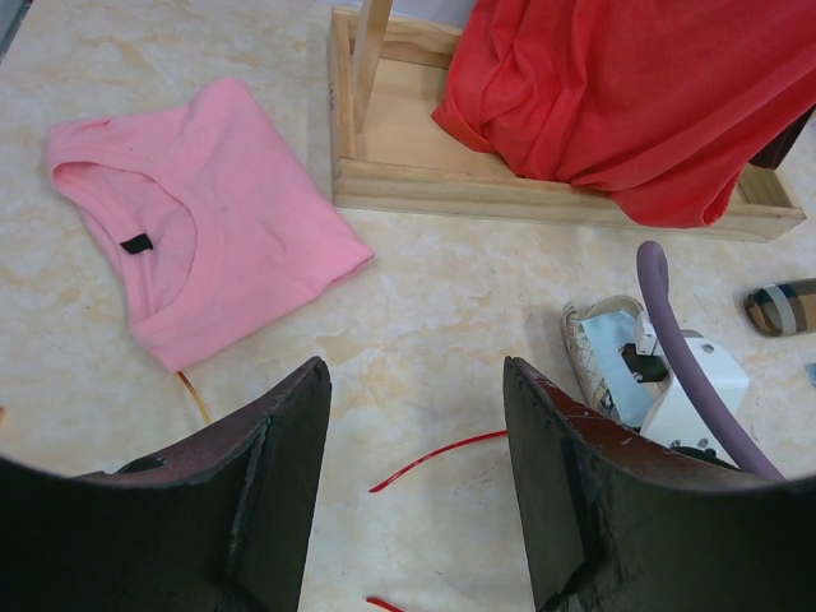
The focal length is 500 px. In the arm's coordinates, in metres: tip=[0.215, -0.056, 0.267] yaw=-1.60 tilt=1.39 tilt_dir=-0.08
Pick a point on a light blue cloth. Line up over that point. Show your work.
Light blue cloth: pixel (610, 330)
Going straight down, the gripper lands at: (329, 499)
Gap right in the picture ≈ 0.250 m
Gap up in the picture ≈ 0.159 m
Picture right, in the arm's axes = (cos(yaw), sin(yaw)) = (cos(-1.60), sin(-1.60)) = (-0.029, -1.000)
Picture up, in the arm's axes = (-sin(yaw), cos(yaw)) = (1.000, -0.029)
Move = gap right · picture right + gap up · picture up = 0.250 · (-0.029, -1.000) + 0.159 · (1.000, -0.029) = (0.152, -0.255) m
Goal = tip + move = (0.215, -0.056) + (0.152, -0.255) = (0.367, -0.311) m
Length of the move = √(0.152² + (-0.255)²) = 0.297 m
Lined up already (within 0.02 m)? 0.297 ≥ 0.02, so no
